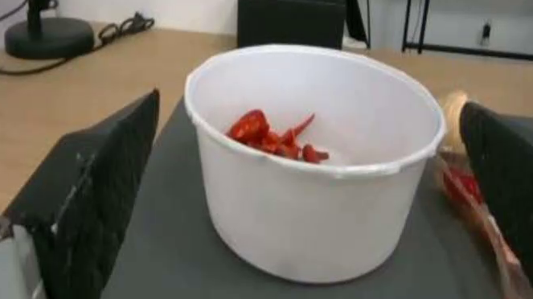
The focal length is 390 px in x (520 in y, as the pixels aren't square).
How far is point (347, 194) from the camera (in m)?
0.259
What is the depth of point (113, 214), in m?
0.096
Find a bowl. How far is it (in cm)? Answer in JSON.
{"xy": [309, 223], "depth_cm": 27.1}
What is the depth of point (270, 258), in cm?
29.4
